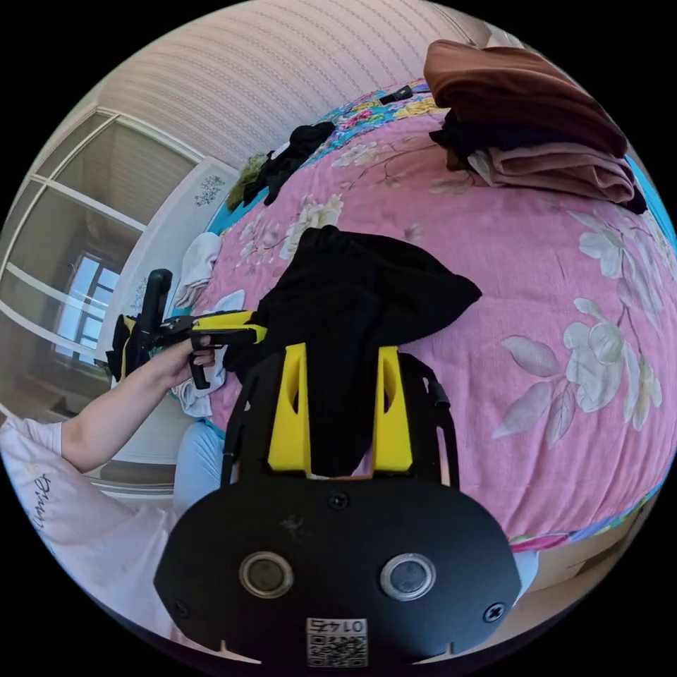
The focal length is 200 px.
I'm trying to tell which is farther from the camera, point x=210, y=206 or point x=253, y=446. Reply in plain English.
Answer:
Looks like point x=210, y=206.
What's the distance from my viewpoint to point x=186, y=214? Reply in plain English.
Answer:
1.268 meters from the camera.
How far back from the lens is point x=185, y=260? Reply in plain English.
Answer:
Around 0.915 meters.
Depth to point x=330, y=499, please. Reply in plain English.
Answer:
Depth: 0.045 meters.
